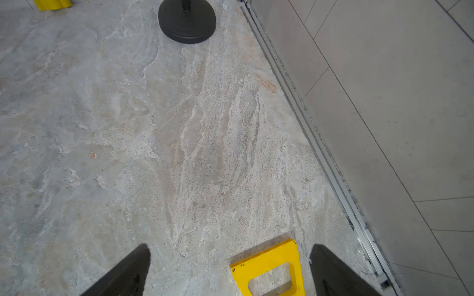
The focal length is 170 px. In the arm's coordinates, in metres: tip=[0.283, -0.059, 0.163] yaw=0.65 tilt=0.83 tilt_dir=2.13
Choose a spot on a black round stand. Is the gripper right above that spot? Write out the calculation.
Black round stand: at (187, 21)
Spot straight below the gripper: (220, 233)
Error right in the image ≈ -0.080 m
Error up in the image ≈ 0.367 m
Image right, in the arm's axes = (cos(yaw), sin(yaw)) = (cos(0.65), sin(0.65)) = (0.796, 0.605)
Image up, in the arm's axes = (-sin(yaw), cos(yaw)) = (-0.605, 0.796)
Move = error right × image right + error up × image up = -0.080 × (0.796, 0.605) + 0.367 × (-0.605, 0.796) = (-0.286, 0.244) m
Target = tip + move = (0.283, -0.059) + (-0.286, 0.244) = (-0.003, 0.185) m
Length of the move = √((-0.286)² + 0.244²) = 0.376 m
Lined up (within 0.02 m)? 0.376 ≥ 0.02, so no
